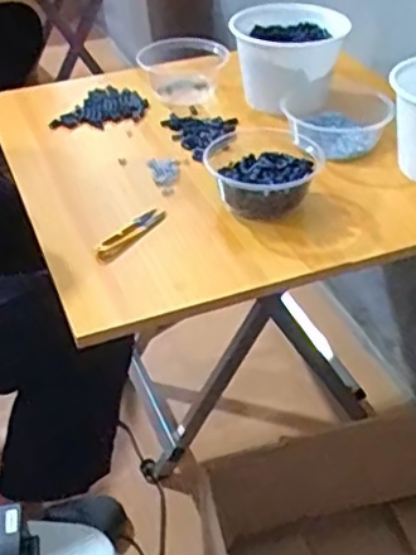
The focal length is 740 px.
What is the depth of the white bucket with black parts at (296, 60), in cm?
105.8
